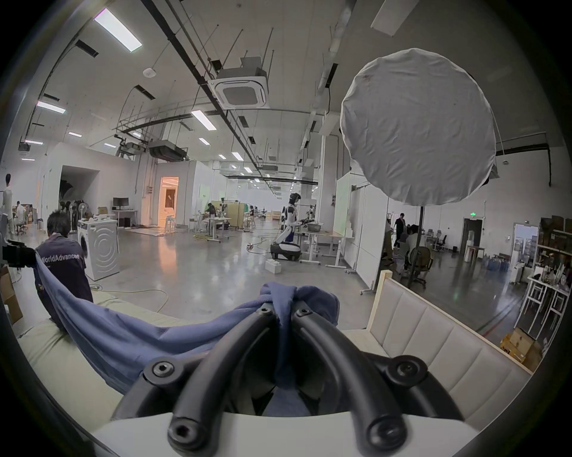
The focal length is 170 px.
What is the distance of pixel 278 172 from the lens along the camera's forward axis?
7304mm

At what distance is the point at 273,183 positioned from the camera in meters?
7.167

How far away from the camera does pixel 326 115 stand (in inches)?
127.63

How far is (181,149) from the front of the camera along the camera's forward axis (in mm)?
5812

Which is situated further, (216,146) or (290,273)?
(216,146)

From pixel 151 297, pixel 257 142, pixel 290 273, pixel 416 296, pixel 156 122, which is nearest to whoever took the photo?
pixel 416 296

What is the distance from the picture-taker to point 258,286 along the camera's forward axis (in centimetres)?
243.1

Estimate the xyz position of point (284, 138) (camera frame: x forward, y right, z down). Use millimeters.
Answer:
(6752, -89, -3983)

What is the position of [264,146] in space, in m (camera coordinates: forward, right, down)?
(7.324, -1.006, -3.877)

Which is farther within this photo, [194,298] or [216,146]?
[216,146]

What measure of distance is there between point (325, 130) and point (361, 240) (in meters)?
3.099

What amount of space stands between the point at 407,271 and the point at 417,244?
9.064 ft

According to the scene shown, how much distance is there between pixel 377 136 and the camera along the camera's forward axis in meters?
0.679

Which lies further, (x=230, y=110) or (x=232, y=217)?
(x=232, y=217)

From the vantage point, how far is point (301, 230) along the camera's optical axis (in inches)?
156.67

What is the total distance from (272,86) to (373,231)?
506.1 cm

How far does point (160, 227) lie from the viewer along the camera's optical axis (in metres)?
5.918

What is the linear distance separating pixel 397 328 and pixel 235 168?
26.143ft

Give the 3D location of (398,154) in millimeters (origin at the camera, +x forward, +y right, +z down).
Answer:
(670, 561, -373)

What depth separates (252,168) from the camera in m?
7.368

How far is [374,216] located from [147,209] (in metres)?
8.167

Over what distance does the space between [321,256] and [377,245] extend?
2.254 m

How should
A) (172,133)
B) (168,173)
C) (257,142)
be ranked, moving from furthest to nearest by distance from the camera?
(257,142)
(168,173)
(172,133)
